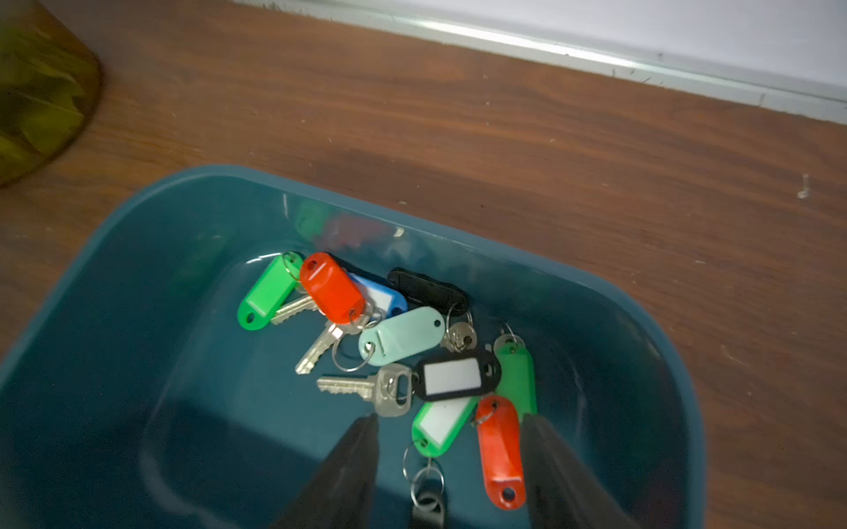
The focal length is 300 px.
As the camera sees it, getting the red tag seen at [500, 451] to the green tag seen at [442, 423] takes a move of 2.9 cm to the left, 0.9 cm up and 0.8 cm forward.
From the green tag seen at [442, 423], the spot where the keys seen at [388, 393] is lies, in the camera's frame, 3.0 cm to the left, 1.2 cm up and 0.9 cm forward.
